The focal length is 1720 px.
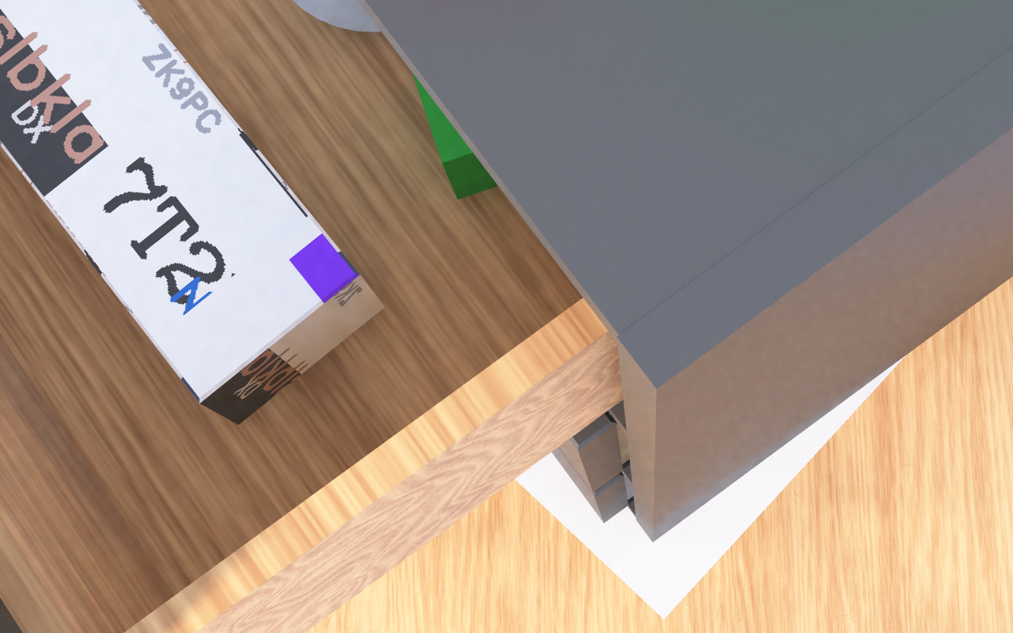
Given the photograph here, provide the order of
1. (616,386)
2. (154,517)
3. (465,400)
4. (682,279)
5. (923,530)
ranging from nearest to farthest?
(682,279)
(465,400)
(616,386)
(154,517)
(923,530)

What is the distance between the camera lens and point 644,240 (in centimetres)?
29.2

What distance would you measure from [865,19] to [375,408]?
0.570 feet

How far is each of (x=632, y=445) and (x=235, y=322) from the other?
0.104 m

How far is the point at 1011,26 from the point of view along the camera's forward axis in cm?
29.4

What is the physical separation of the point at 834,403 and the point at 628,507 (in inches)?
3.64

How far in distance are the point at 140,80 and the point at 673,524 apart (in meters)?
0.338

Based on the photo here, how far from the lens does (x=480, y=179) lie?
420mm

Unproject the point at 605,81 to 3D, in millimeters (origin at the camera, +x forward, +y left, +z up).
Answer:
(298, -17, 41)

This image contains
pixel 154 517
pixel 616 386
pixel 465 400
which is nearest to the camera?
pixel 465 400

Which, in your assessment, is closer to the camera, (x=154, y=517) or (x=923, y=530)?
(x=154, y=517)

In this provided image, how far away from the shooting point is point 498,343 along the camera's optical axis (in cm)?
42.3

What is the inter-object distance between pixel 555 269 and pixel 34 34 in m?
0.137

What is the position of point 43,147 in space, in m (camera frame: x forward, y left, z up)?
(0.401, 0.108, 0.039)

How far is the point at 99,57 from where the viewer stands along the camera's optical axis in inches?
15.90

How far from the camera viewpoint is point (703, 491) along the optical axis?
61.1 cm

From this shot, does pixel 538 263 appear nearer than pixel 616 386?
No

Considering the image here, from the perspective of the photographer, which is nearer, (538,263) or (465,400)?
(465,400)

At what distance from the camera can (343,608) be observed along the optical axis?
0.693m

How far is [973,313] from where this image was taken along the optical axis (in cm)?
69.5

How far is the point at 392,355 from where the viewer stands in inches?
16.70

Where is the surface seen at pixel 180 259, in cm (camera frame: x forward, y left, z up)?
(39.3, 7.5, 1.3)

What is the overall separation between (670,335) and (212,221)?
0.474 ft
